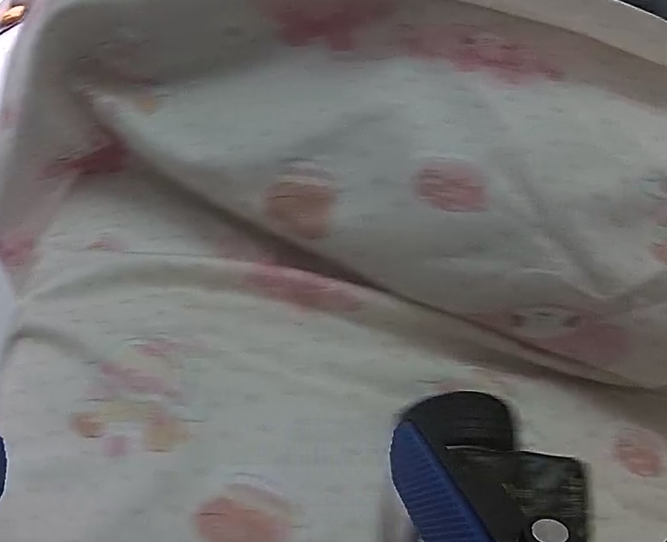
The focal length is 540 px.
1. i need the depth for pixel <482, 527>
Report lengths in cm.
8.1cm
2. i need the depth for pixel <89, 317>
Report lengths in cm.
21.4cm
3. i need the depth for pixel <298, 294>
Report lengths in cm.
22.7cm
4. i need the depth for pixel <358, 45>
Report lengths in cm.
24.4cm
5. i need the depth for pixel <81, 363>
Report lengths in cm.
20.0cm
